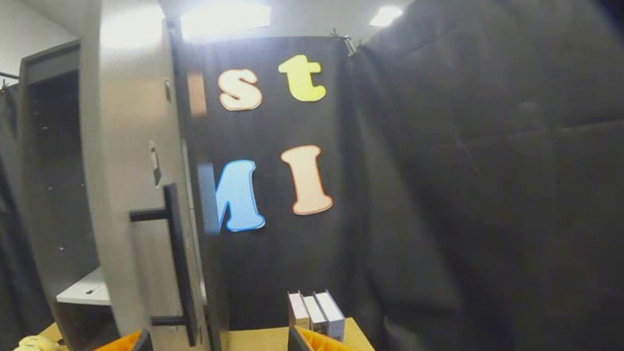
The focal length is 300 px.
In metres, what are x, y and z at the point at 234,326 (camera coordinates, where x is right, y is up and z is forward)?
(-0.241, -0.603, 0.914)

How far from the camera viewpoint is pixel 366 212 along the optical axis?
1103 millimetres

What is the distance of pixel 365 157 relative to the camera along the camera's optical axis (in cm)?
112.2

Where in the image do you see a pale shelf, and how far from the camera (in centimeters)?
(85, 291), 49.8 centimeters

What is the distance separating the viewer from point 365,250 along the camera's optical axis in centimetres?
108.0

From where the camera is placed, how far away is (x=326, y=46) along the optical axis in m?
1.211

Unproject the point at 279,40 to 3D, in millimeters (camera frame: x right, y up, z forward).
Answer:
(-93, 645, 1155)

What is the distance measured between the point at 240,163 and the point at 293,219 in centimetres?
28.2

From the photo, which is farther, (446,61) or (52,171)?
(446,61)

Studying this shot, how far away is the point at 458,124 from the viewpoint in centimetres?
79.3

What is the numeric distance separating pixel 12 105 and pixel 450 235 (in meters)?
1.893

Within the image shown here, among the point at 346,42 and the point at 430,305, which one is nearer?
the point at 430,305

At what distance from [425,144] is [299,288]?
2.259ft

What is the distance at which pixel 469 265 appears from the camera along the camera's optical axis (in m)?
0.762

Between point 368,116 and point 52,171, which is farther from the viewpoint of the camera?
point 368,116

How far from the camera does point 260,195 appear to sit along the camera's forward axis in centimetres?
100.9

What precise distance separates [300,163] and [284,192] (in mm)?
130

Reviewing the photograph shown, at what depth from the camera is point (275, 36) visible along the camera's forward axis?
1154 millimetres
